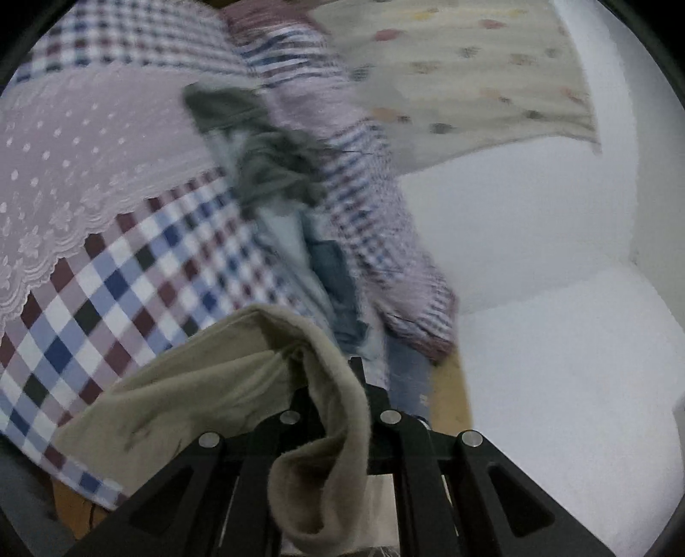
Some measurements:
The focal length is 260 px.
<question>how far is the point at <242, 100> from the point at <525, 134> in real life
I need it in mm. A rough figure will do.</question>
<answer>1431 millimeters</answer>
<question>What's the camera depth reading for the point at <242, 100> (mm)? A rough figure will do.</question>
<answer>376 millimeters</answer>
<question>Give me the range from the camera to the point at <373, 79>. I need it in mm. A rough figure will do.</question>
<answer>955 millimeters</answer>
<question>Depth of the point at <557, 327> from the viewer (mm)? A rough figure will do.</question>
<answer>1306 millimeters</answer>
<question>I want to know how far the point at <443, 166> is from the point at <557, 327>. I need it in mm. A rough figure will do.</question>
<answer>1280 millimeters</answer>
